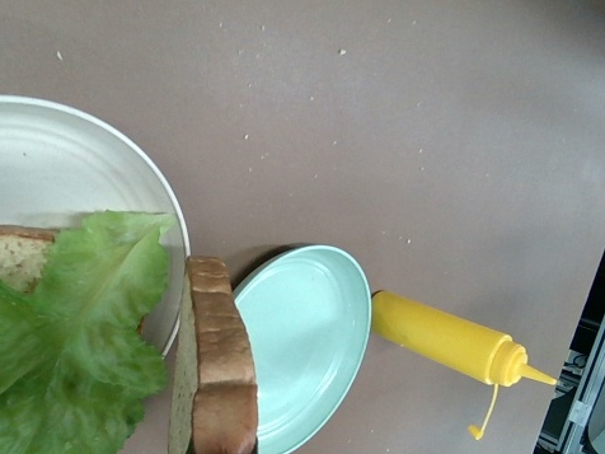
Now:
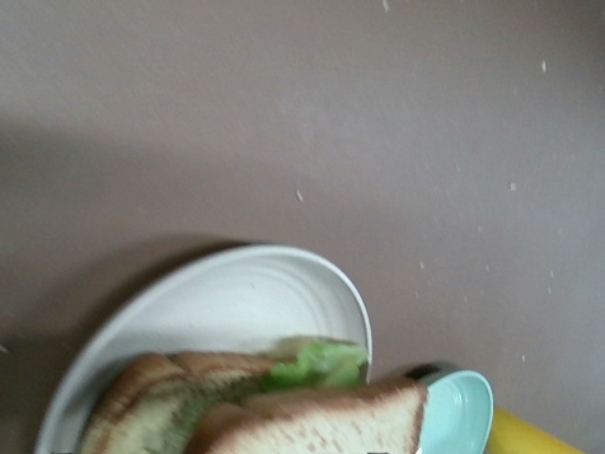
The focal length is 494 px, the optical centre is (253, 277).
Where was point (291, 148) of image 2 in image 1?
[31, 0]
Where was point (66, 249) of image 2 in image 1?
out of view
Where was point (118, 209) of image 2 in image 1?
out of view
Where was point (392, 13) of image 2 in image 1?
out of view
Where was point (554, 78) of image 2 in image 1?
out of view
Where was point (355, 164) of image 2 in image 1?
[124, 21]
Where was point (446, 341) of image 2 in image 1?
[304, 221]
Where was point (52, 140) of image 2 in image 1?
out of view
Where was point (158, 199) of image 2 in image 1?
out of view
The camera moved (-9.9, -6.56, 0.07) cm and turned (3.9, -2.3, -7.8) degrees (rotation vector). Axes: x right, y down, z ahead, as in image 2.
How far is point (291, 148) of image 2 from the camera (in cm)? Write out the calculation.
Same point in image 1: (31, 0)
Lens distortion: small
Corrected for the turn = (31, 0) rotated by (-3.9, 2.3, 7.8) degrees = (97, 22)
Shift in x = 97 - 291 = -194 px
Pixels from centre = 97 - 253 = -156 px
Depth = (focal length × move right - pixels from centre × move ahead) / shift = (494 × (-9.9) - (-156) × 0.07) / (-194) = (-4890.6 - (-10.92)) / (-194) = -4879.68 / (-194) = 25.2 cm
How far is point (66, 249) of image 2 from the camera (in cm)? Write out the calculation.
Same point in image 1: out of view, so can't triangulate
Depth ≈ 19.9 cm
